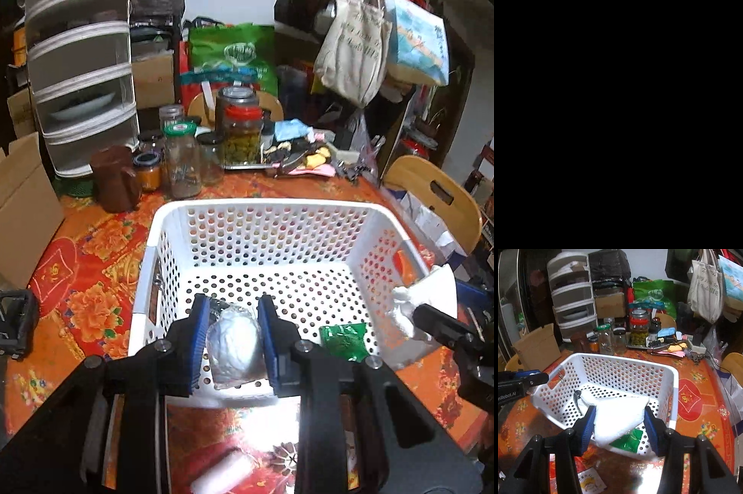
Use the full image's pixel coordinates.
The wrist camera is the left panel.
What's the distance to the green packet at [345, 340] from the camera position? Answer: 265 millimeters.
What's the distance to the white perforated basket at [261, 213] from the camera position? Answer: 280 millimeters.
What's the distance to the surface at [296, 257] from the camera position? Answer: 338 millimeters.
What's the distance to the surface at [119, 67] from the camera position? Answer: 304 millimeters.
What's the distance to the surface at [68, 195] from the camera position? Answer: 435 millimeters.
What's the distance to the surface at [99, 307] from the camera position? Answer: 280 millimeters.
